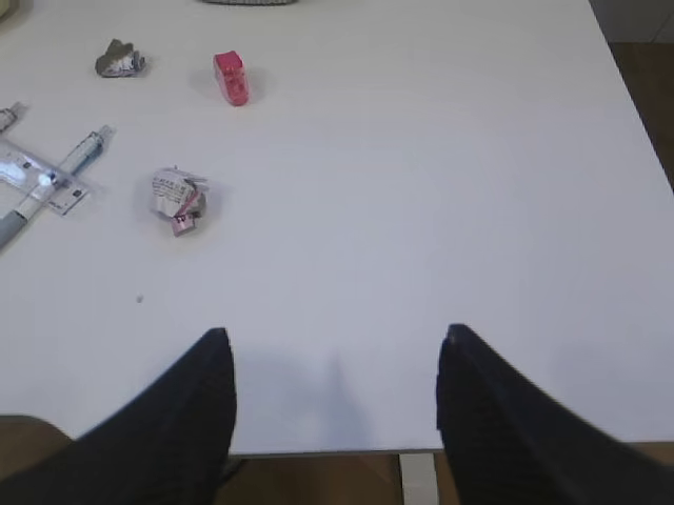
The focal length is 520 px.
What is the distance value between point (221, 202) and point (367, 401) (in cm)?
17.7

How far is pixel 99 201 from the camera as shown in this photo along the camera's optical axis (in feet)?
1.255

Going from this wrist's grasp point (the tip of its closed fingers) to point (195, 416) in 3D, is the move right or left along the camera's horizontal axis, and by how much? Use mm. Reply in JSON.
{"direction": "left", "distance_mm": 24}

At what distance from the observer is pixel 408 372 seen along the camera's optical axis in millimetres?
320

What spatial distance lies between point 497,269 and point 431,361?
0.082 metres

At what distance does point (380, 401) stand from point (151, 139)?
269mm

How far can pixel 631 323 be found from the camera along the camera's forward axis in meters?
0.338

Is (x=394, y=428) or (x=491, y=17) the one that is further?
(x=491, y=17)

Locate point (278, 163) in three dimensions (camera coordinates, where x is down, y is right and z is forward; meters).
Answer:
(-0.054, -0.047, 0.403)

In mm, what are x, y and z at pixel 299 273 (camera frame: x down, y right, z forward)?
(28, -27, 354)

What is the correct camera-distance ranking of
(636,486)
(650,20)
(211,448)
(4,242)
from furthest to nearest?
(650,20) > (4,242) > (211,448) > (636,486)

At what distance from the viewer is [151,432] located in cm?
7.7

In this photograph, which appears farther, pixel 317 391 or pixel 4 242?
pixel 4 242

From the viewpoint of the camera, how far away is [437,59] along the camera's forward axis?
0.468 m

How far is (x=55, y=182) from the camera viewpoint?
379 mm

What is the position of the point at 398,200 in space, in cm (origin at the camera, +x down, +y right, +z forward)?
(-2.4, 4.5, 38.6)

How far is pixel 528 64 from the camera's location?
463mm

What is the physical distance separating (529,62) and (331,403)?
0.345 metres

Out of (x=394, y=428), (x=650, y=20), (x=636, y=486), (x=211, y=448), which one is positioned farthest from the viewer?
(x=650, y=20)

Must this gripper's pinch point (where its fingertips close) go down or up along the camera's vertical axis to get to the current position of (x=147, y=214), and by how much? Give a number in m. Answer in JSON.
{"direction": "up", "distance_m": 0.039}

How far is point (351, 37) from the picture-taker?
48.2 centimetres

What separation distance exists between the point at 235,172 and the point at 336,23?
0.637 ft

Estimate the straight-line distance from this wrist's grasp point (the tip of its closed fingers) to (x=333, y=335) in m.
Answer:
0.215

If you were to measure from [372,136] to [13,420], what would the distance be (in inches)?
12.19

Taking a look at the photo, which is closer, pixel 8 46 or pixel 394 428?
pixel 394 428

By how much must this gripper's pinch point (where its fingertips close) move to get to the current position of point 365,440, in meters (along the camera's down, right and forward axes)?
(0.095, 0.017, 0.179)

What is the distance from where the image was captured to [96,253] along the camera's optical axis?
36.0 cm
